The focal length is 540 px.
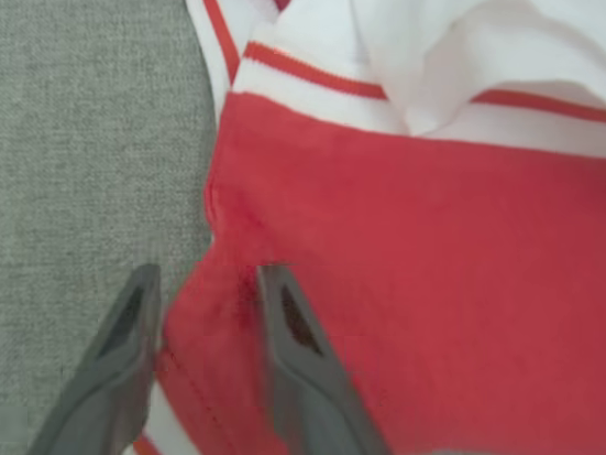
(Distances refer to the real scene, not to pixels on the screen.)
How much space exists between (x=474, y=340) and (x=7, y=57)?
0.124 m

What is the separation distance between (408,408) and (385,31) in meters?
0.075

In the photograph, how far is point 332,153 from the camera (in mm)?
119

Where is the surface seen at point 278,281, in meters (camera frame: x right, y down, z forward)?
(-0.004, 0.009, 0.093)

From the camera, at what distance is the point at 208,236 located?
0.385 feet

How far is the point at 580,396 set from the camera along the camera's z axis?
0.120 metres

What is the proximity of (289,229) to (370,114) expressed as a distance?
3.1 cm

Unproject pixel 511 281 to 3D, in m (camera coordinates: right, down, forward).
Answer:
(0.043, 0.011, 0.123)

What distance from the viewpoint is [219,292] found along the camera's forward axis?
0.340ft

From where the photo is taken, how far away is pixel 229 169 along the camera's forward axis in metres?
0.114

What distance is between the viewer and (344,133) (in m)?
0.120

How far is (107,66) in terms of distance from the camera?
124 millimetres

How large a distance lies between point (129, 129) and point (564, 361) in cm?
10.6

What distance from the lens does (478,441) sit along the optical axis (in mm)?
114

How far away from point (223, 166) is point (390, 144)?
0.036 metres

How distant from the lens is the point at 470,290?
0.395 ft

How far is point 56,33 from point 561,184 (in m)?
0.121

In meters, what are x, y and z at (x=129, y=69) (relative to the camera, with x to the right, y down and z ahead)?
(-0.042, -0.038, 0.125)
